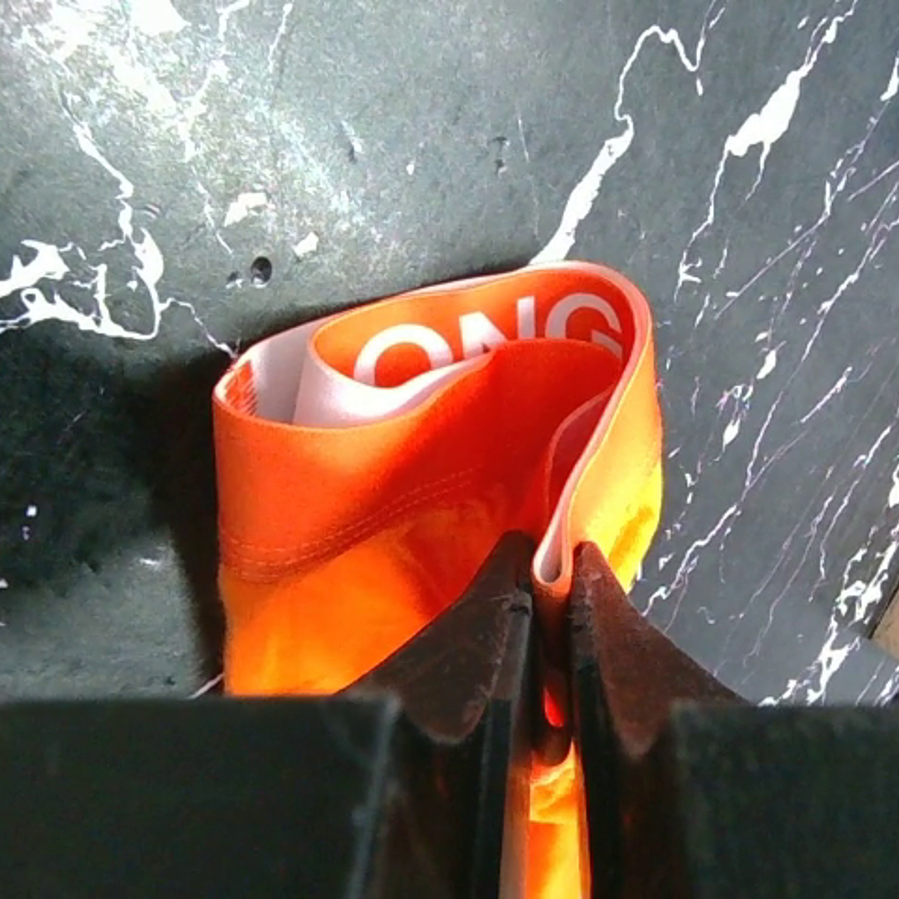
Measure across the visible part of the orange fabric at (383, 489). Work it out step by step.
Actual span ~ 7.8 cm
Edges: (219, 522), (660, 434)
Span in pixels = sqrt((660 - 219)**2 + (522 - 434)**2) = 450 px
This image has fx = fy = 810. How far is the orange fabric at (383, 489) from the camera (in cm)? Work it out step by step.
Depth = focal length * actual span / span in pixels = 810 * 7.8 / 450 = 14.0 cm
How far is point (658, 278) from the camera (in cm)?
19.0
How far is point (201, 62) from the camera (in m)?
0.112
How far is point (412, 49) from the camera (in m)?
0.131
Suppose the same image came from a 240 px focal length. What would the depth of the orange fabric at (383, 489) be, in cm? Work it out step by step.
Depth = focal length * actual span / span in pixels = 240 * 7.8 / 450 = 4.2 cm
